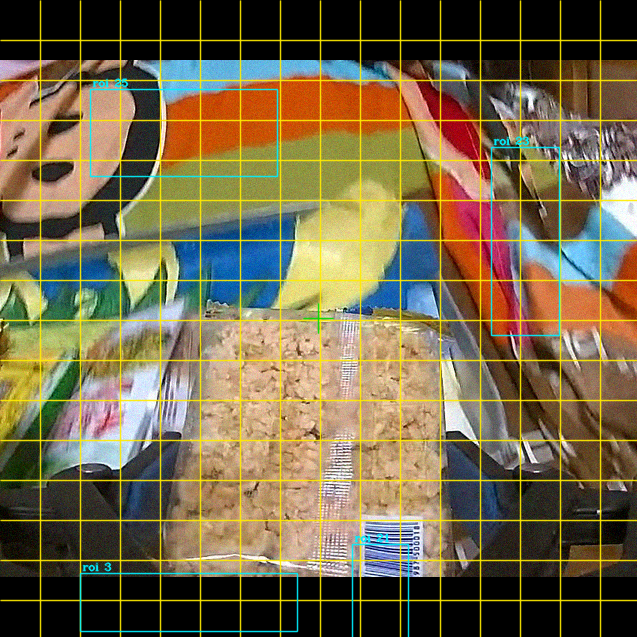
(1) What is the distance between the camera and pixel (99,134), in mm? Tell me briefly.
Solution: Seen from the camera, pixel (99,134) lies at a depth of 489 mm.
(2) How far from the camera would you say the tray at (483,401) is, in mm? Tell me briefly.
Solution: From the viewpoint of this photo, the tray at (483,401) is 246 mm away.
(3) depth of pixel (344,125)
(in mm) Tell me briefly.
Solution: Seen from the camera, pixel (344,125) lies at a depth of 474 mm.
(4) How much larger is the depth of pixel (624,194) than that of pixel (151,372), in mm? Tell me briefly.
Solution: The range offset of pixel (624,194) beyond pixel (151,372) is 75 mm.
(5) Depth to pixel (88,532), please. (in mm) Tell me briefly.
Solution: From the lens, pixel (88,532) is about 71 mm away.
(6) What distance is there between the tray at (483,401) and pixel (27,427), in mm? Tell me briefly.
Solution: The distance of the tray at (483,401) from pixel (27,427) is about 243 mm.
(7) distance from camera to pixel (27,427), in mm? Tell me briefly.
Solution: Along the camera's viewing axis, pixel (27,427) is 279 mm out.
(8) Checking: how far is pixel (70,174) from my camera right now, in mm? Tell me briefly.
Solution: The distance between the lens and pixel (70,174) is 468 mm.
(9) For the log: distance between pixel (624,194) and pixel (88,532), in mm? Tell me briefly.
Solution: distance from pixel (624,194) to pixel (88,532) is roughly 396 mm
